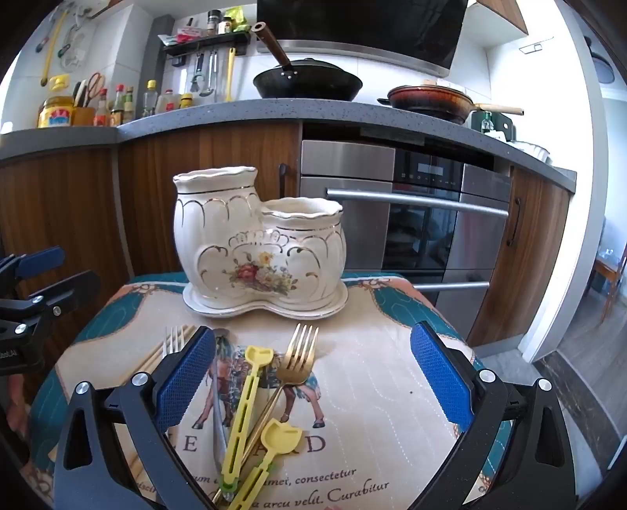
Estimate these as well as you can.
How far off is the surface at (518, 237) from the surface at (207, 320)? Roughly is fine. roughly 83 cm
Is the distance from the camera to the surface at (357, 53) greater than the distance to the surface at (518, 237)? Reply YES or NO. YES
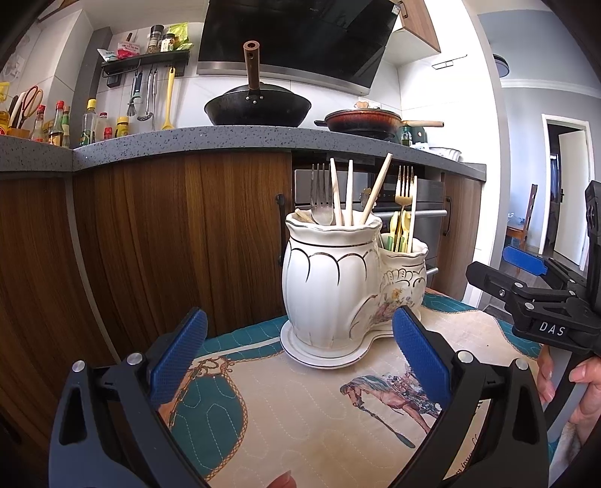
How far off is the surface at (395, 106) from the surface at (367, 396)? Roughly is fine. roughly 157 cm
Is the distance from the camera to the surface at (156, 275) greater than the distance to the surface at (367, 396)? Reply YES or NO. YES
